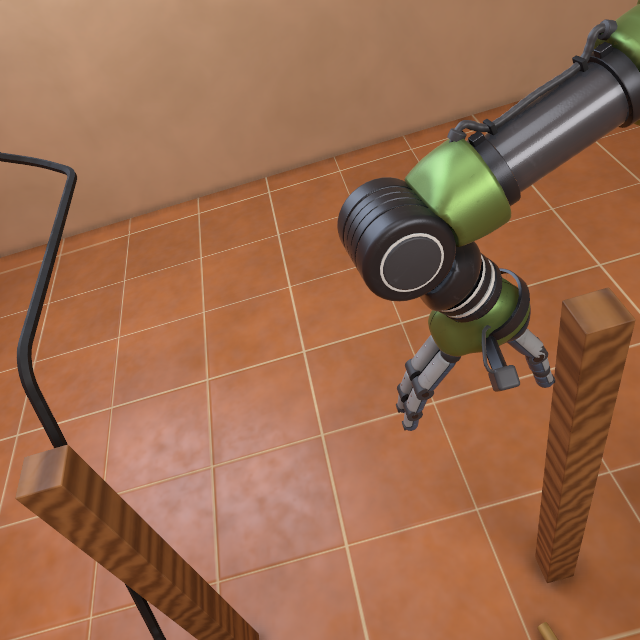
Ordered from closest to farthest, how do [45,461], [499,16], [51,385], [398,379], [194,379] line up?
[45,461] < [398,379] < [194,379] < [51,385] < [499,16]

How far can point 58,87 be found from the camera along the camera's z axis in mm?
2044

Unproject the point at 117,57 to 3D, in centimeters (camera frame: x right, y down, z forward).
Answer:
(-70.6, -91.5, 201.2)

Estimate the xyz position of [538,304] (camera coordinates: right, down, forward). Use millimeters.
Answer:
(618, -44, 1631)

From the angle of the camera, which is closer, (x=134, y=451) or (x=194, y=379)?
(x=134, y=451)

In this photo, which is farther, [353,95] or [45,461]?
[353,95]

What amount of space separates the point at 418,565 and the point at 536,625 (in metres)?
0.245

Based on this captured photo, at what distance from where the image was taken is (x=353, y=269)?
6.261ft

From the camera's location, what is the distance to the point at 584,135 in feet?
1.314

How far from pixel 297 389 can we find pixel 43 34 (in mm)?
1465

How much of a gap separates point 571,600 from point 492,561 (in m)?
0.157

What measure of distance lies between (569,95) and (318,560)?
112.7 cm

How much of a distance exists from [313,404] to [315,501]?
0.924 ft

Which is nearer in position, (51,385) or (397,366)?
(397,366)

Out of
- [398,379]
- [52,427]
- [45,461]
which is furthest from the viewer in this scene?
[398,379]

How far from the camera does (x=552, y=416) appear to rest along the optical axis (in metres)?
0.805

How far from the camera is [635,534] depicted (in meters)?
1.166

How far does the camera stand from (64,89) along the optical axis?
205.2cm

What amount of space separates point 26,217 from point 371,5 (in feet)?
5.189

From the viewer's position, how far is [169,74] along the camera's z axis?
81.93 inches

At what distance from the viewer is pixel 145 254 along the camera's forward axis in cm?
224.0

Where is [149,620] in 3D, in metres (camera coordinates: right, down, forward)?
(-0.263, 0.464, 0.890)

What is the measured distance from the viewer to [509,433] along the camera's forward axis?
1380mm
